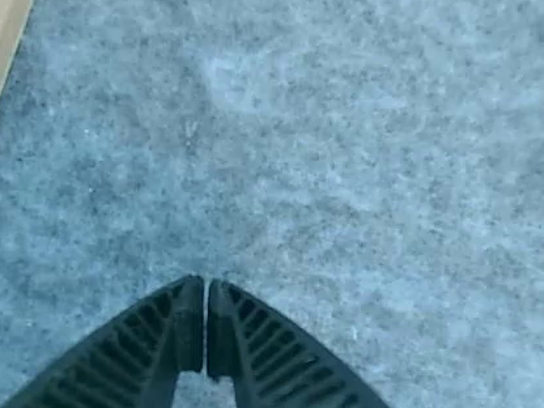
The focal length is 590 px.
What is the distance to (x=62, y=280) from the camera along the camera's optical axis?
0.13 meters

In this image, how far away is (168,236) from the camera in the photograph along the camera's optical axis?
0.447 ft

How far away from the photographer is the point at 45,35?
14.0 centimetres

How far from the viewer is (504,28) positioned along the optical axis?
0.14m

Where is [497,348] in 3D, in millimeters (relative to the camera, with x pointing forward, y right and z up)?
(137, 50, -32)

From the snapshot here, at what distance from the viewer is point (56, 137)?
13.8cm

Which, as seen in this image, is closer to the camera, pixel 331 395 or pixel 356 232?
pixel 331 395

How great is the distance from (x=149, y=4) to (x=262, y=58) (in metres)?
0.03

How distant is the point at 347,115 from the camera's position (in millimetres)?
141

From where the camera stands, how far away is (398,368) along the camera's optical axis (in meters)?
0.14

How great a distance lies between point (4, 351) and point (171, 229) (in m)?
0.05

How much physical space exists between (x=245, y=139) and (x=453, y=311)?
6.2 centimetres

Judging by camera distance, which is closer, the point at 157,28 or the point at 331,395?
the point at 331,395

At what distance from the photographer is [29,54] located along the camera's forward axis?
0.14 m

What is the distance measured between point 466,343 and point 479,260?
0.74 inches

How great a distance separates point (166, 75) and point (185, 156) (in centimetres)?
2.0

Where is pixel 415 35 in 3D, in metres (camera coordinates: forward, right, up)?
(0.143, 0.034, 0.041)

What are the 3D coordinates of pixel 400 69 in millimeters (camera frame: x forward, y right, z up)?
(142, 31, 32)

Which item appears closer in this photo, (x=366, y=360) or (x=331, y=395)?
(x=331, y=395)

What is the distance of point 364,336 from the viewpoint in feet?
0.45

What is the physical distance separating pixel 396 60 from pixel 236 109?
0.04 m
